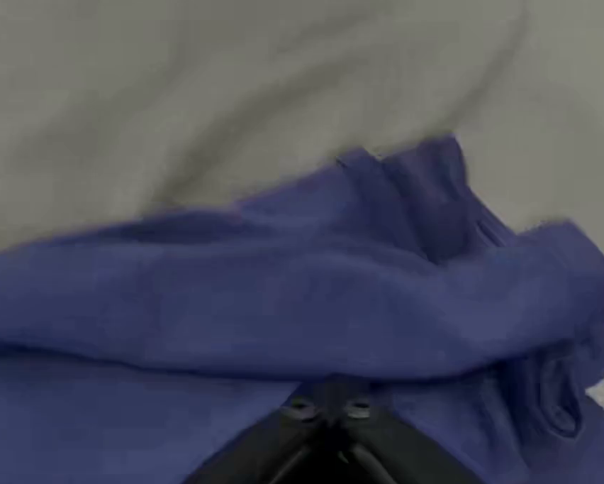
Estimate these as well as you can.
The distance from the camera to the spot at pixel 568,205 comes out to 8 inches.
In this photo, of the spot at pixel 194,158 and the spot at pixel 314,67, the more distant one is the spot at pixel 314,67.
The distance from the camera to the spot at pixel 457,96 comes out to 8 inches.
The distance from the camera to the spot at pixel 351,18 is 8 inches.
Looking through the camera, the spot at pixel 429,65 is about 8 inches away.
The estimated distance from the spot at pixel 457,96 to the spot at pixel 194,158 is 6 inches.
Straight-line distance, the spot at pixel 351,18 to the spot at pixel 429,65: 2 inches.
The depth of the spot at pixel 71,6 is 7 inches.
